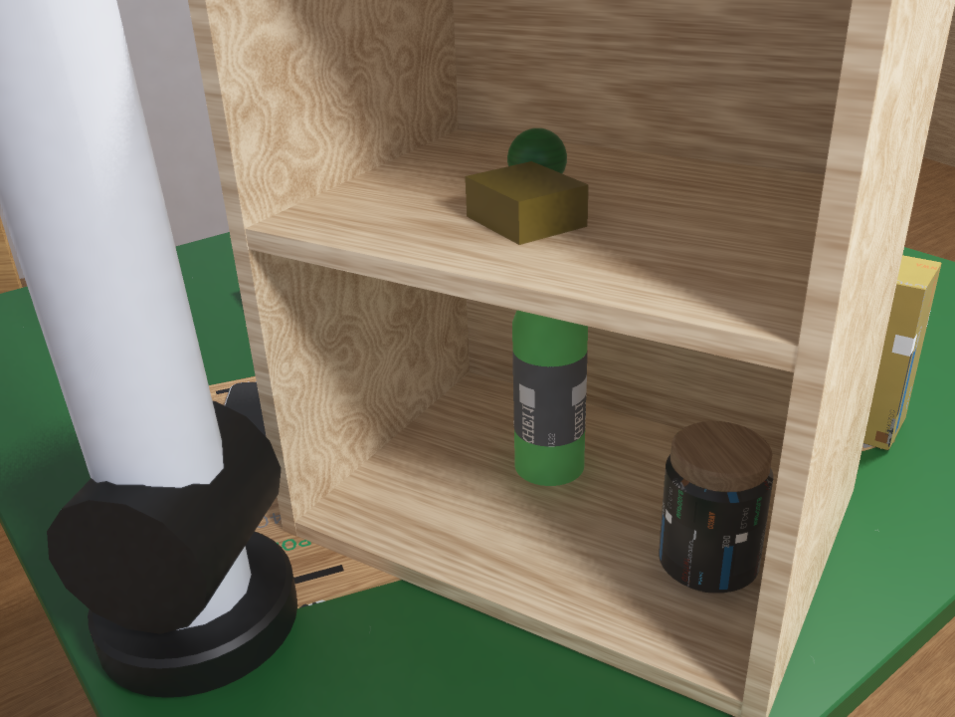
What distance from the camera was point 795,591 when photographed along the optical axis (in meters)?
0.54

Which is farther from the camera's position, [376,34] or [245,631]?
[376,34]

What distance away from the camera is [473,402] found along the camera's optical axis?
0.88 metres

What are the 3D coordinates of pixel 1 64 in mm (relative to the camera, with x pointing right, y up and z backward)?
(-225, 139, -426)

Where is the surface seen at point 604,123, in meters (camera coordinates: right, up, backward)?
(0.103, 0.190, -0.732)

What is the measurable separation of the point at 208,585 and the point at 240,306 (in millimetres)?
625

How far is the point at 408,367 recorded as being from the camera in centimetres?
82.3

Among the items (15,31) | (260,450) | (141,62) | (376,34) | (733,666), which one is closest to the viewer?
(15,31)

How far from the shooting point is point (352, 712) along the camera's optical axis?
583 mm

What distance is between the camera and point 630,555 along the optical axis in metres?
0.68

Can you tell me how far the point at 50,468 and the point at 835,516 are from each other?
0.68 metres

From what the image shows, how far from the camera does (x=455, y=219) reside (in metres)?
0.61

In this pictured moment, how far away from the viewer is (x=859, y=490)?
76.4 centimetres

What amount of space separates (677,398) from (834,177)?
1.422 feet

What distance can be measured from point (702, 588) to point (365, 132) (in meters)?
0.42

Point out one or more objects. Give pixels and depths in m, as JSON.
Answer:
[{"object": "bottle", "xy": [549, 398], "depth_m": 0.714}, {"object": "ball", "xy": [538, 149], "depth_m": 0.625}]

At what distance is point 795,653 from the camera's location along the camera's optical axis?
613 mm

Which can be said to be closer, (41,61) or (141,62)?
(41,61)
